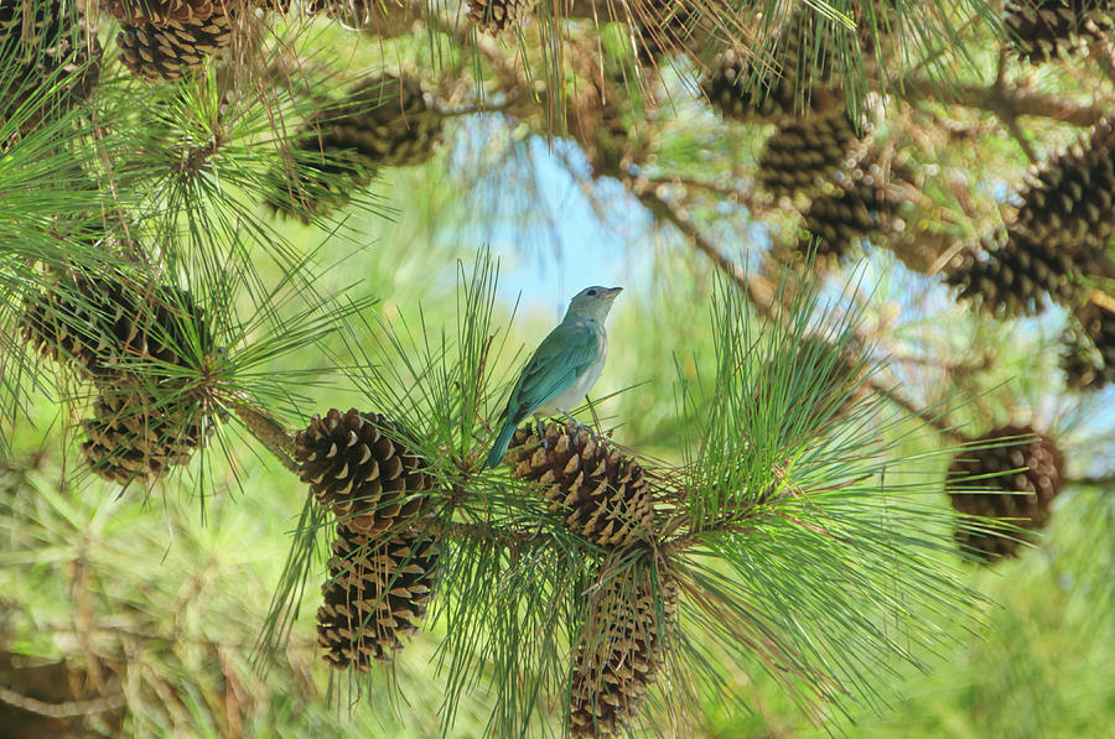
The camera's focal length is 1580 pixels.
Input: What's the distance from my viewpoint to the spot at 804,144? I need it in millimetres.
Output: roughly 1473 mm
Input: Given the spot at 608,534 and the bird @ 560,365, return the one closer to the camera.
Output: the spot at 608,534
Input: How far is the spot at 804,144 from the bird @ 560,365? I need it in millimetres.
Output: roughly 405 mm
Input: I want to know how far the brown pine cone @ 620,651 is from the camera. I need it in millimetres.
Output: roughly 1010 mm
